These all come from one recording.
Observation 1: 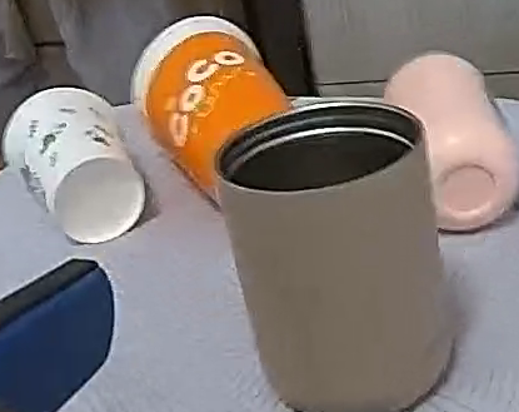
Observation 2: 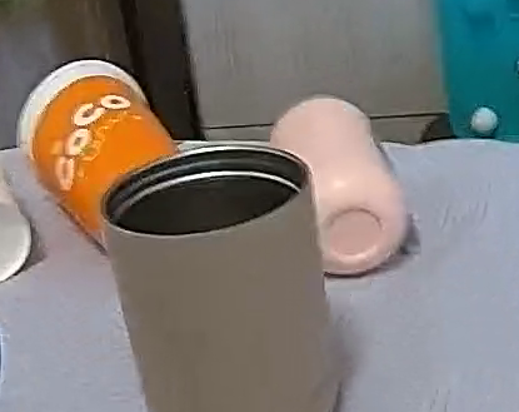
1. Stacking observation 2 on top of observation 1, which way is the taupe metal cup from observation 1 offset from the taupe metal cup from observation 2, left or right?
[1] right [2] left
1
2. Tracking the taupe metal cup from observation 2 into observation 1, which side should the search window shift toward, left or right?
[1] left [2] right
2
